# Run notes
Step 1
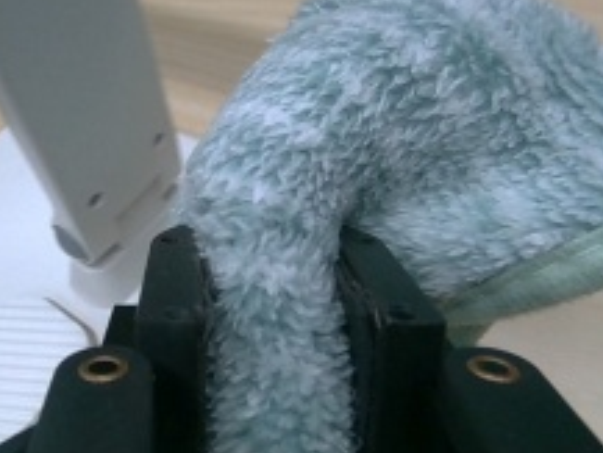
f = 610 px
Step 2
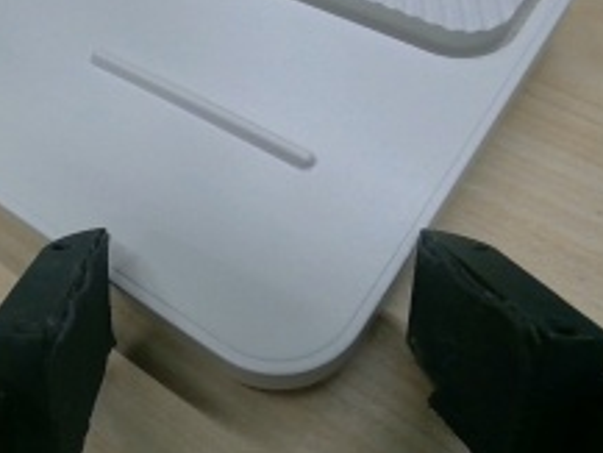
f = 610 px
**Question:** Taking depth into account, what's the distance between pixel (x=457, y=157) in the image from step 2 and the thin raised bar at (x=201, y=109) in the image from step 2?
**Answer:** 0.049m.

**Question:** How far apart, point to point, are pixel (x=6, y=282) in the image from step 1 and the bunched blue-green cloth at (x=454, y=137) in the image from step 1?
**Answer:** 0.143m.

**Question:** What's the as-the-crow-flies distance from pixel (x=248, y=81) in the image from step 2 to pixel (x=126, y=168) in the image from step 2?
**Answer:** 0.031m.

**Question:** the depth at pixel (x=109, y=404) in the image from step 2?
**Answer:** 0.102m.

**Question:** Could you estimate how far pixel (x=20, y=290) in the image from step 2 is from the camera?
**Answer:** 0.070m.

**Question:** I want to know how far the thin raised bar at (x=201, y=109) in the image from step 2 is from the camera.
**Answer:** 0.120m.

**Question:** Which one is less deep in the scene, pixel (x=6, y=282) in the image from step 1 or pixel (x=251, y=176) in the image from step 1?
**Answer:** Pixel (x=251, y=176) in the image from step 1.

